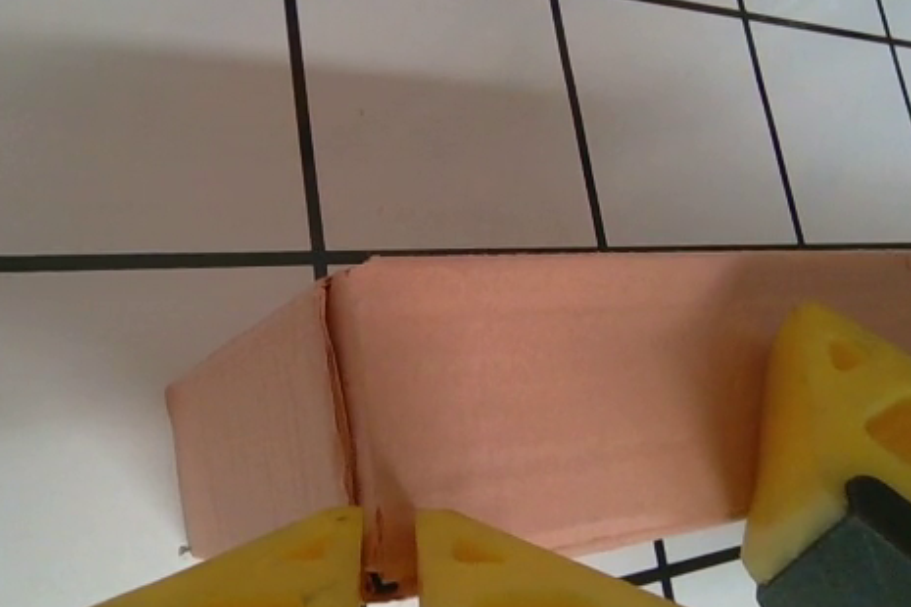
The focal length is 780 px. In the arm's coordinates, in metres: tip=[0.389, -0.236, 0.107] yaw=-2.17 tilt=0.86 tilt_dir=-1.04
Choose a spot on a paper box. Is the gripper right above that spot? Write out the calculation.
Paper box: at (565, 400)
Where the gripper would land: (226, 531)
Offset right in the picture ≈ 0.025 m
Offset up in the picture ≈ 0.018 m
Picture right, in the arm's axes = (cos(yaw), sin(yaw)) = (cos(-2.17), sin(-2.17)) = (-0.564, -0.826)
Picture up, in the arm's axes = (-sin(yaw), cos(yaw)) = (0.826, -0.564)
Move = offset right × picture right + offset up × picture up = 0.025 × (-0.564, -0.826) + 0.018 × (0.826, -0.564) = (0.001, -0.031) m
Goal = tip + move = (0.389, -0.236) + (0.001, -0.031) = (0.390, -0.267) m
Length of the move = √(0.001² + (-0.031)²) = 0.031 m
Lined up (within 0.02 m)? 0.031 ≥ 0.02, so no
